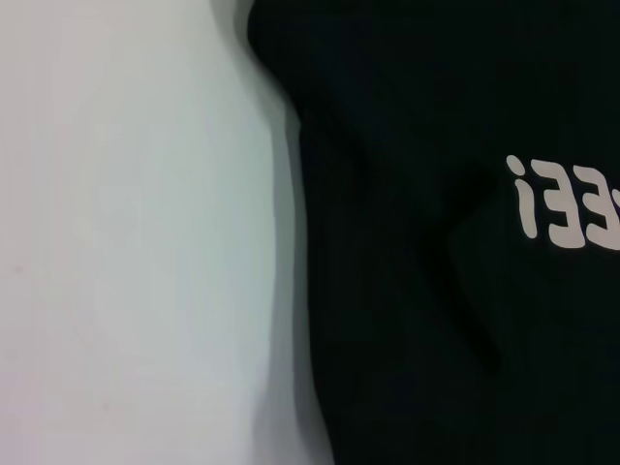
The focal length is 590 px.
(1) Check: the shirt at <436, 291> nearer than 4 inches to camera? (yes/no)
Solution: No
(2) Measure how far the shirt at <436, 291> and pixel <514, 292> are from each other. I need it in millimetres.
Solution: About 59 millimetres, straight-line.
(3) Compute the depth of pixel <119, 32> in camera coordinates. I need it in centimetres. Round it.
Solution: Depth: 22 centimetres.
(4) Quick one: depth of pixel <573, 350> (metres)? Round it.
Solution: Pixel <573, 350> sits about 0.30 metres away.
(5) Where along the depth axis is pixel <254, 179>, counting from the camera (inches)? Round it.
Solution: 9 inches from the camera.
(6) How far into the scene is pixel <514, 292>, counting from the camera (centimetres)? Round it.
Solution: The camera is 29 centimetres from pixel <514, 292>.
